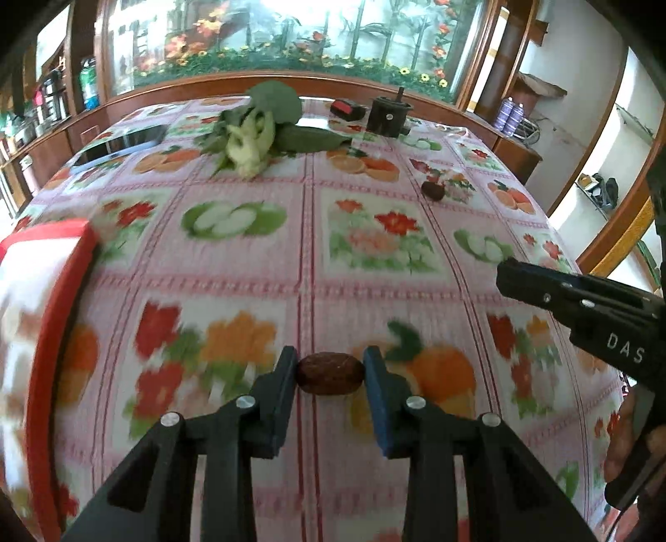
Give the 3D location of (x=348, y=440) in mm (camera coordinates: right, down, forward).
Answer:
(9, 76, 111)

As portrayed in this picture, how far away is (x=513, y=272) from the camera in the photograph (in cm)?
12.5

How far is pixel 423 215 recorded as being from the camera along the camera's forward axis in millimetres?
231

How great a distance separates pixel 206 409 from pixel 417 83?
1.380 m

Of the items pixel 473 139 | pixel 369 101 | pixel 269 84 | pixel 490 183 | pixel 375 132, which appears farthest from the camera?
pixel 369 101

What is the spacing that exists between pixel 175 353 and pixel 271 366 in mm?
55

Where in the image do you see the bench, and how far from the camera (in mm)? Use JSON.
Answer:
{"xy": [416, 292], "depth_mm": 172}

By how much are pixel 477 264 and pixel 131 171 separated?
0.390 metres

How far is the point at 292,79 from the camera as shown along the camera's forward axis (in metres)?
0.794

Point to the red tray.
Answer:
(50, 300)

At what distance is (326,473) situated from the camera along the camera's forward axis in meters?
0.100

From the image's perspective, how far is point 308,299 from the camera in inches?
6.09

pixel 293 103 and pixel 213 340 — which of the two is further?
pixel 293 103

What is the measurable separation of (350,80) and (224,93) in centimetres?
54.5

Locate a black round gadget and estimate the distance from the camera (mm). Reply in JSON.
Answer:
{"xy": [389, 116], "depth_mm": 324}

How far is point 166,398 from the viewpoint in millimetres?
105

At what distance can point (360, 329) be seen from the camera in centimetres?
14.9

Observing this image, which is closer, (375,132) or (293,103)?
(293,103)

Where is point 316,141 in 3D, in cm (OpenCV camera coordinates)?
(-1.5, -17.5, 27.2)

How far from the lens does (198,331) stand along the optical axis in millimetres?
130

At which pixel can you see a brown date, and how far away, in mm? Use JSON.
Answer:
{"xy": [328, 373], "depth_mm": 104}
